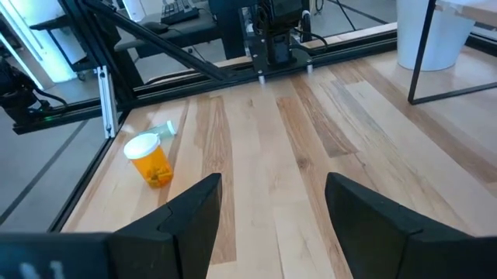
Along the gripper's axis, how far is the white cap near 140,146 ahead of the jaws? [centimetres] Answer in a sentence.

For the fingertips to be even with the white cap near 140,146, the arm must advance 20.5 centimetres.

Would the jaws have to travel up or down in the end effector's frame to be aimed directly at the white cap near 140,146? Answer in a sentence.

For pointing at the white cap near 140,146, the required vertical shift in the gripper frame is down.

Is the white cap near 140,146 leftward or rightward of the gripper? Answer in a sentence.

Measured against the claw, the white cap near 140,146 lies left.

